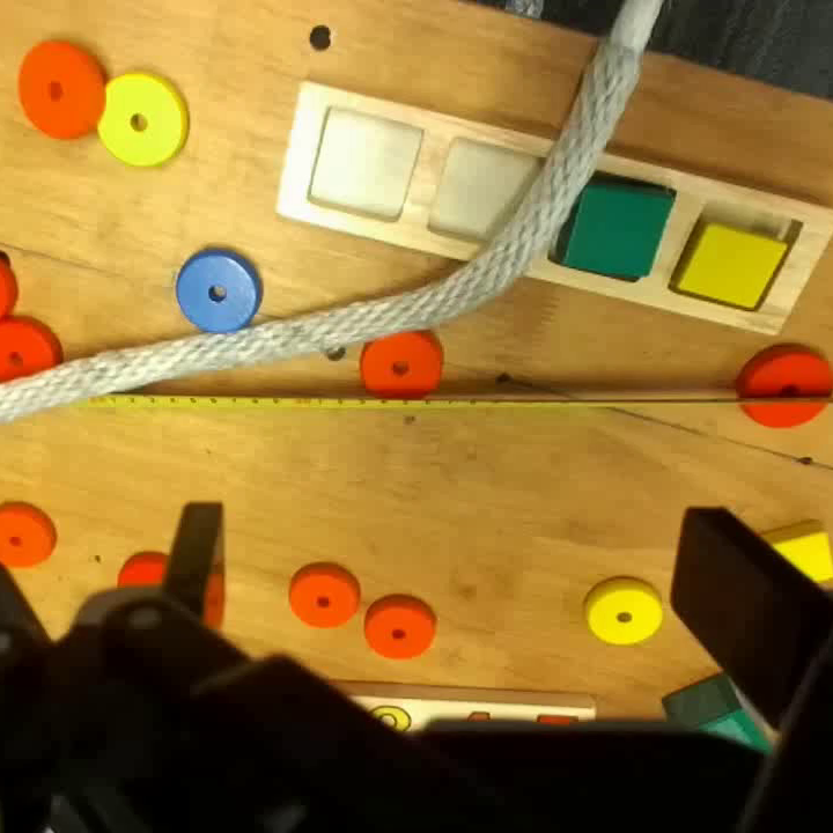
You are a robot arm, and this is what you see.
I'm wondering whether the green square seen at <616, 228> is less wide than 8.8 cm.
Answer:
Yep
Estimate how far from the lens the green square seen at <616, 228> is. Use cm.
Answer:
32.6 cm
